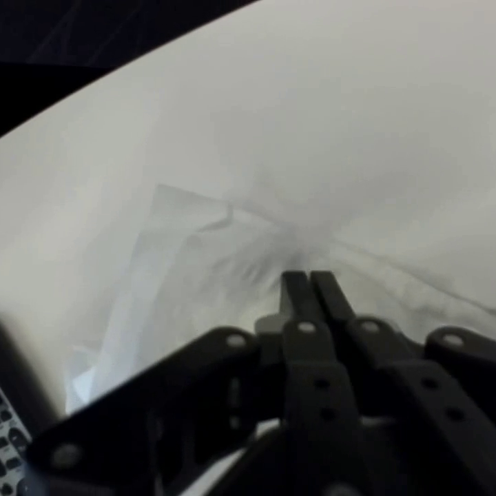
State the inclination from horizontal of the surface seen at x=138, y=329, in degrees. 11 degrees
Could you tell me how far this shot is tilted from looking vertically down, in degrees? 24 degrees
